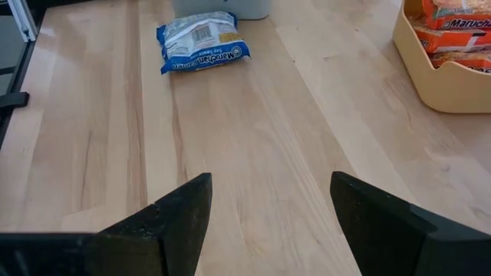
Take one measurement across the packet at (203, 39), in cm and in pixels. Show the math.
Physical size ≈ 11.7 cm
Edges: (161, 50), (237, 32)
Size in the image = √((237 - 161)² + (50 - 32)²) = 78 px
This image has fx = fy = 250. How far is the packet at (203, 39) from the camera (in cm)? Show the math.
Depth = focal length · physical size / size in the image = 250 · 11.7 / 78 = 37.5 cm
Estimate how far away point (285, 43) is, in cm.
40.9
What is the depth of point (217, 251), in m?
0.242
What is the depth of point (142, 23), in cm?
45.7
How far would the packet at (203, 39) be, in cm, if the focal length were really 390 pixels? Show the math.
Depth = focal length · physical size / size in the image = 390 · 11.7 / 78 = 58.5 cm
